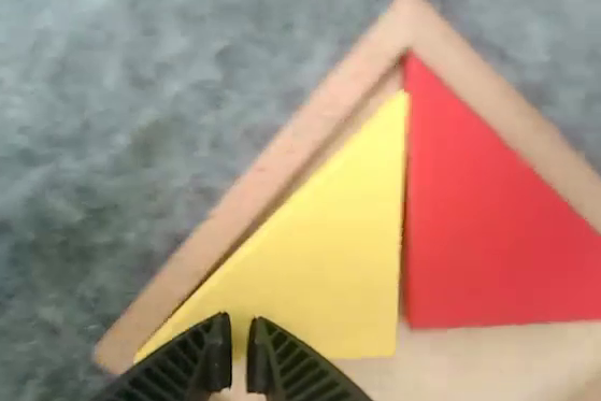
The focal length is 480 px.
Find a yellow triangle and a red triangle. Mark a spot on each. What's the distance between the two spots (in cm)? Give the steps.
Yellow triangle: pixel (323, 255), depth ≈ 12.8 cm
Red triangle: pixel (484, 211), depth ≈ 12.9 cm
Offset in the image plane ≈ 4.4 cm
Depth offset = 12.9 - 12.8 = 0.1 cm
Straight-line distance = √(offset in the image plane² + depth offset²) = √(4.4² + 0.1²) = 4.4 cm
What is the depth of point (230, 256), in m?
0.14
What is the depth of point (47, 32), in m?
0.13
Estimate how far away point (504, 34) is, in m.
0.13
